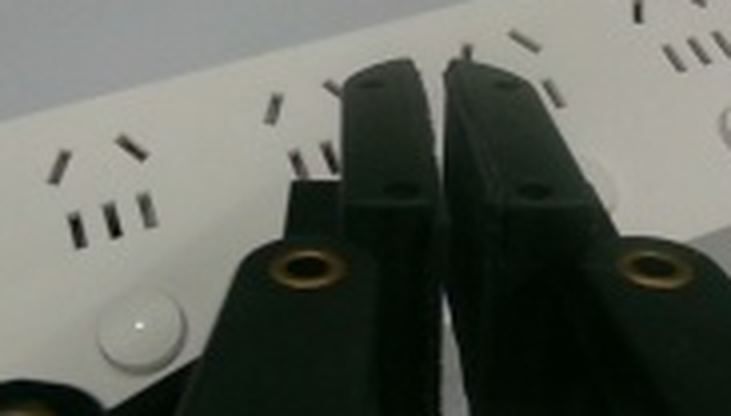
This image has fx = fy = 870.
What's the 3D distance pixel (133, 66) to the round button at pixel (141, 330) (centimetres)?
9.2 cm

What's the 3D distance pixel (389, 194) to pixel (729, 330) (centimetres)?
3.3 cm

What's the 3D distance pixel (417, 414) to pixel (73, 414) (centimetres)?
3.7 cm

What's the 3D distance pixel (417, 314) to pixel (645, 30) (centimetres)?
12.7 cm

